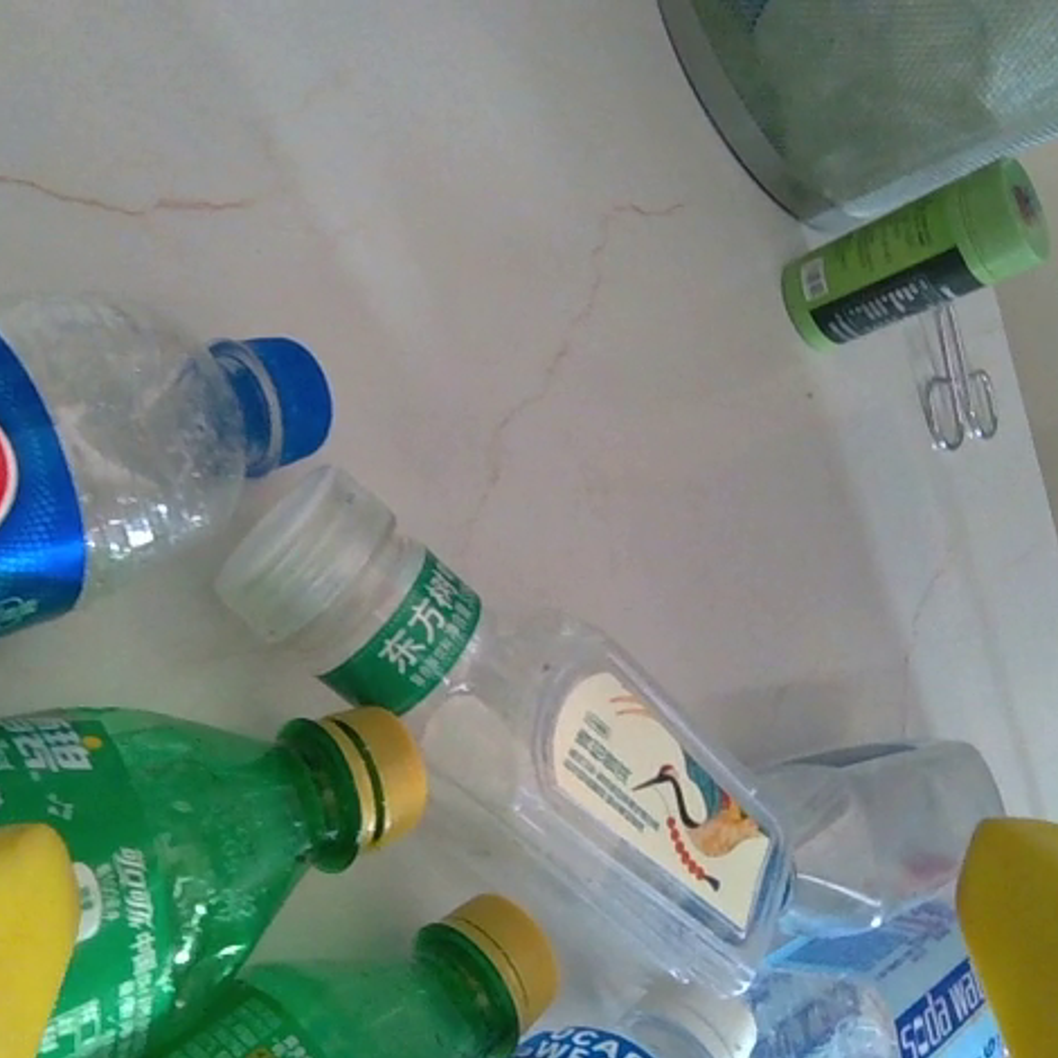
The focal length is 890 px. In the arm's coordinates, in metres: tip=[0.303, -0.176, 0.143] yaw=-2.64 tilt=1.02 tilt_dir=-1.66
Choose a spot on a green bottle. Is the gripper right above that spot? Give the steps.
Green bottle: pixel (190, 822)
Going straight down, the gripper lands at: (223, 865)
Error right in the picture: about -0.007 m
Error up in the picture: about 0.006 m
Picture right, in the arm's axes = (cos(yaw), sin(yaw)) = (cos(-2.64), sin(-2.64)) = (-0.877, -0.481)
Picture up, in the arm's axes = (-sin(yaw), cos(yaw)) = (0.481, -0.877)
Move = error right * picture right + error up * picture up = -0.007 * (-0.877, -0.481) + 0.006 * (0.481, -0.877) = (0.009, -0.002) m
Target = tip + move = (0.303, -0.176) + (0.009, -0.002) = (0.312, -0.178) m
Distance to move = sqrt(0.009^2 + (-0.002)^2) = 0.009 m
Lined up (within 0.02 m)? 0.009 < 0.02, so yes
